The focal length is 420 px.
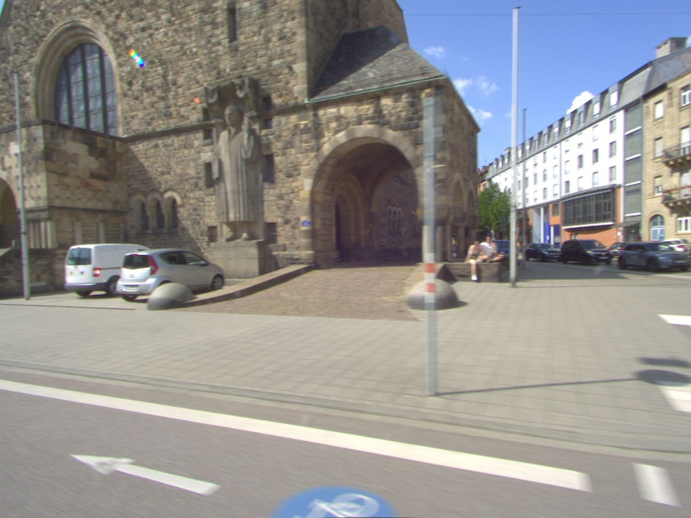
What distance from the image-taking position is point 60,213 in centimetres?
1862

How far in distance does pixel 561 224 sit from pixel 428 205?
54.5 metres

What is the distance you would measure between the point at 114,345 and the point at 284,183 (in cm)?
1075

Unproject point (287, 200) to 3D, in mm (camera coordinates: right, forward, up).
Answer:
(-2328, 17402, 2281)

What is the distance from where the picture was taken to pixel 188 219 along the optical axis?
1979 centimetres

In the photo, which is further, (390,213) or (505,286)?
(390,213)

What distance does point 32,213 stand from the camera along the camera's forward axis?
18.9 m

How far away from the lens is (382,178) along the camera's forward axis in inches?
865

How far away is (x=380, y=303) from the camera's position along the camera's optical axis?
1095 cm

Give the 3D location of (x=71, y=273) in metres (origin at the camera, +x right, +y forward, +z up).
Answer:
(-9.60, 15.43, -0.48)

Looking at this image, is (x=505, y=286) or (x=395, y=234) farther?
(x=395, y=234)

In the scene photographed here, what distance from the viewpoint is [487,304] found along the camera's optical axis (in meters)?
10.0

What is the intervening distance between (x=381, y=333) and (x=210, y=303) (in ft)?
21.1

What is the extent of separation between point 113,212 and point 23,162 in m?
3.76

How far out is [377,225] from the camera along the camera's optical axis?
22.9m

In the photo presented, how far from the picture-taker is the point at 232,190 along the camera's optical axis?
17.9 meters

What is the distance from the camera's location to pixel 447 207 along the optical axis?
47.5ft

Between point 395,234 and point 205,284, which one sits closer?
point 205,284

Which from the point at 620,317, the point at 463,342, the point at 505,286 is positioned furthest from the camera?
the point at 505,286

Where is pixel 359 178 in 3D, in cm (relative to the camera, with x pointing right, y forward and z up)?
(67, 2060, 375)

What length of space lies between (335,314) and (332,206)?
923cm

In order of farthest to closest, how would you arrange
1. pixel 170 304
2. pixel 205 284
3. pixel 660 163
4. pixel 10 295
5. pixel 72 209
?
pixel 660 163, pixel 72 209, pixel 10 295, pixel 205 284, pixel 170 304

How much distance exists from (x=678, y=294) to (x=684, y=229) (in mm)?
34262
